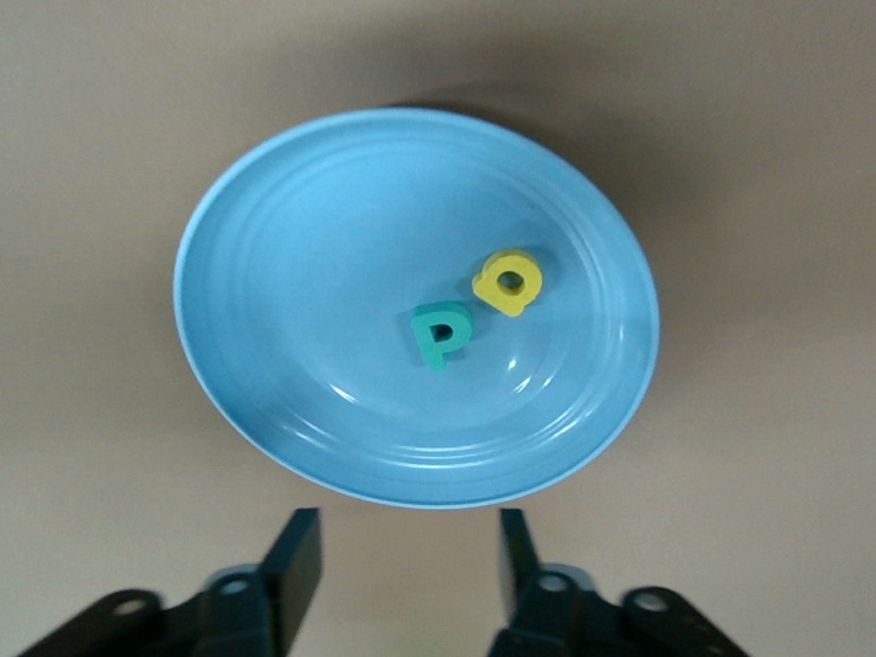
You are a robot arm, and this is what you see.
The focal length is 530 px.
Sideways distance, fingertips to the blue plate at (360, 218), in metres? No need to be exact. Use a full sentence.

Measured left/right from the fingertips, the blue plate at (360, 218) sits 0.02 metres to the left.

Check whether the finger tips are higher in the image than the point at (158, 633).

Yes.

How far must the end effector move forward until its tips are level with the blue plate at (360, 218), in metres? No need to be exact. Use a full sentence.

Counting only the direction the gripper points, the blue plate at (360, 218) is ahead of the jaw tips by 0.05 metres.

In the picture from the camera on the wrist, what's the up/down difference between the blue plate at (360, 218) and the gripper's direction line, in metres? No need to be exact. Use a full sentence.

Aligning the fingers with the blue plate at (360, 218), as seen in the wrist camera, takes a vertical move of 0.10 metres up.

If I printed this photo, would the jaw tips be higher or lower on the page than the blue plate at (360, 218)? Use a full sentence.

The jaw tips are lower in the photo.

